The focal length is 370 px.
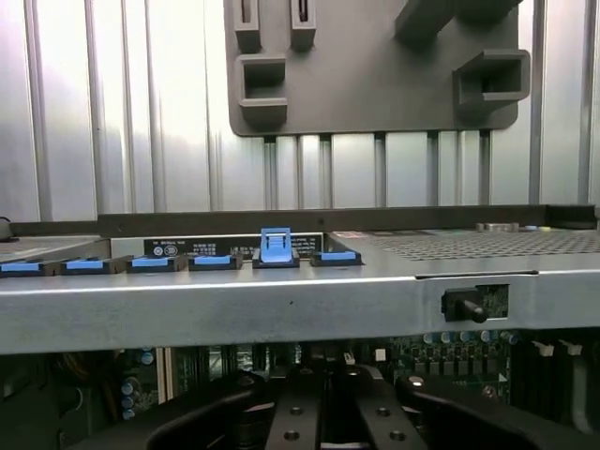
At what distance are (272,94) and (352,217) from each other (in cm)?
10.3

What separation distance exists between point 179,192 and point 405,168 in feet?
0.547

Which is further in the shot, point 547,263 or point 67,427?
point 67,427

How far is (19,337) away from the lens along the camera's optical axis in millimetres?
97

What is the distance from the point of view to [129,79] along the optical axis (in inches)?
10.25

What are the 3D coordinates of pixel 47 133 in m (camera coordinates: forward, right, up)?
(0.259, -0.179, 0.068)

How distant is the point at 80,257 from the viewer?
0.681ft

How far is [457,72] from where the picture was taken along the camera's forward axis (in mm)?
261

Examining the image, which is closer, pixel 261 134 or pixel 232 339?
pixel 232 339

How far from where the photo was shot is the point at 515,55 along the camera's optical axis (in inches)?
9.00

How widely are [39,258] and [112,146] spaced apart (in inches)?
4.69

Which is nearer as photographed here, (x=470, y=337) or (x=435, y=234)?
(x=435, y=234)

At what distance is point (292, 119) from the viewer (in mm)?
264

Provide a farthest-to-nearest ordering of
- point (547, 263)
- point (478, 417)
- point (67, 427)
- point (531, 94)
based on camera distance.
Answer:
1. point (531, 94)
2. point (67, 427)
3. point (547, 263)
4. point (478, 417)

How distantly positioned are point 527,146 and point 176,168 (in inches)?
10.37

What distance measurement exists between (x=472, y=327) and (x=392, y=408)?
3.6 centimetres

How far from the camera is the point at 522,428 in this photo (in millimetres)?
78

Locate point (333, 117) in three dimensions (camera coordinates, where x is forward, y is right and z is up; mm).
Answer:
(265, 25, 80)

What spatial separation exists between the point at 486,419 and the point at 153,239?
22.3 centimetres

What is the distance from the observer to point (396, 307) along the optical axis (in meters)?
0.102

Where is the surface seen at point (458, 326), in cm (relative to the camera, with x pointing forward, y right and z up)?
(10.6, 4.6, -2.8)

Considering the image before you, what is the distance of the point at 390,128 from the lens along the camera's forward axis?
0.882 ft

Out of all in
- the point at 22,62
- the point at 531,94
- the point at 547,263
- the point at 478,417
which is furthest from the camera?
the point at 531,94
